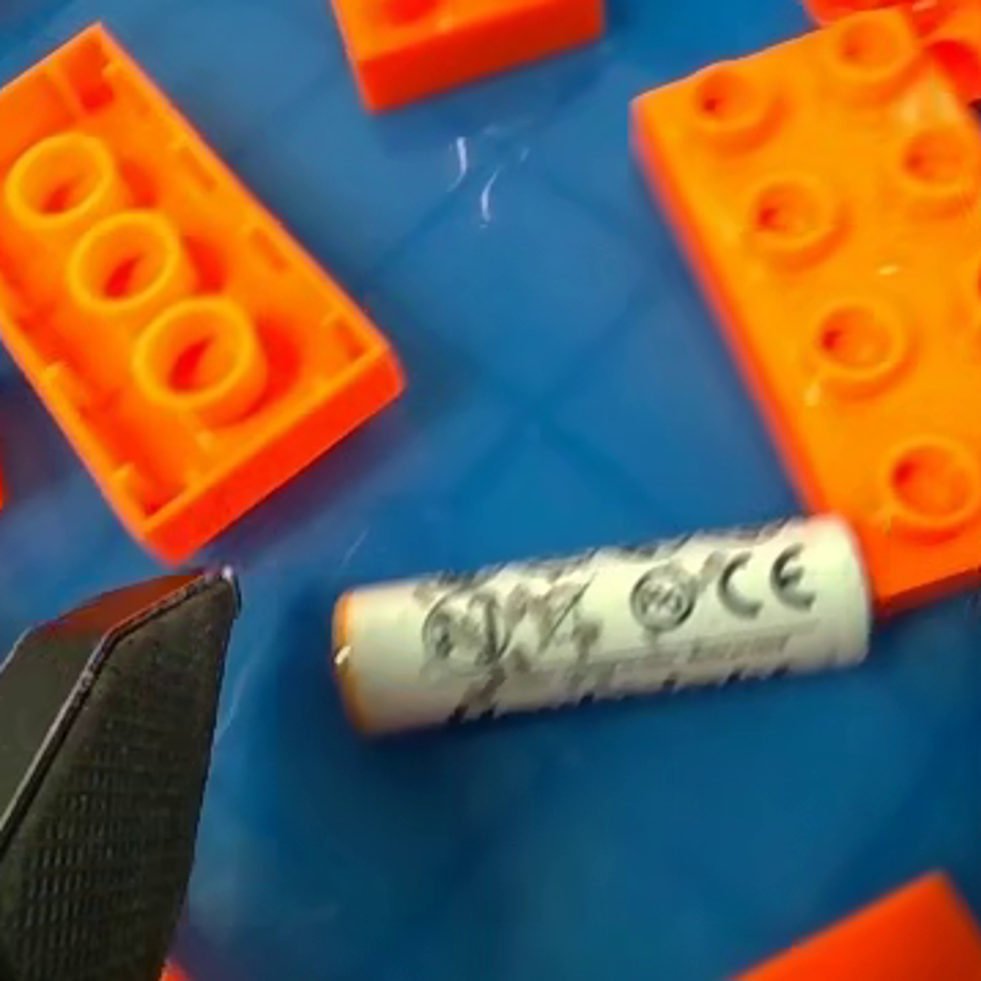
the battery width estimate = 1.4 cm.
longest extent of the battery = 4.8 cm.
